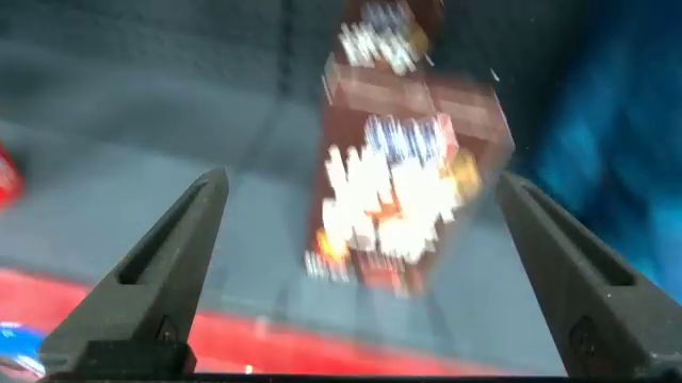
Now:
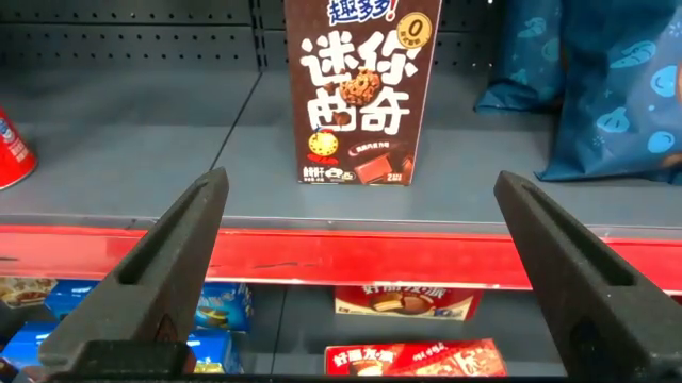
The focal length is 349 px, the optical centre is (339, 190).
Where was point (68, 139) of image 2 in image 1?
[56, 159]
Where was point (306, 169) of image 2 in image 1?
[308, 254]
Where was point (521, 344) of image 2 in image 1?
out of view
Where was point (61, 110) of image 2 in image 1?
[54, 113]
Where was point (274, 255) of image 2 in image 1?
[259, 358]
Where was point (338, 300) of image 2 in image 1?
hidden
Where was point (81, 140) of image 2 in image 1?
[70, 163]
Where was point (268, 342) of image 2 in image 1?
hidden
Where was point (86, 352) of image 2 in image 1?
on the gripper
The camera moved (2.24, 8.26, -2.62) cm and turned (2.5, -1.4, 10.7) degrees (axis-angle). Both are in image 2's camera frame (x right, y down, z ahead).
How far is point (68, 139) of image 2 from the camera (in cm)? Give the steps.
Match in image 1: (56, 159)
Lens distortion: small
Without the rotation = (56, 159) rotated by (-2.5, 1.4, -10.7) degrees = (70, 226)
Shift in y = 226 - 139 = 87 px
Pixels from centre = 226 - 190 = 36 px
Depth = (focal length × move down - pixels from centre × move ahead) / shift = (349 × 8.26 - 36 × (-2.62)) / 87 = (2882.74 - (-94.32)) / 87 = 2977.06 / 87 = 34.2 cm
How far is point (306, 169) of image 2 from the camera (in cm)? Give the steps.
Match in image 1: (308, 254)
Lens distortion: small
Without the rotation = (308, 254) rotated by (-2.5, 1.4, -10.7) degrees = (330, 274)
Shift in y = 274 - 169 = 105 px
Pixels from centre = 274 - 190 = 84 px
Depth = (focal length × move down - pixels from centre × move ahead) / shift = (349 × 8.26 - 84 × (-2.62)) / 105 = (2882.74 - (-220.08)) / 105 = 3102.82 / 105 = 29.6 cm
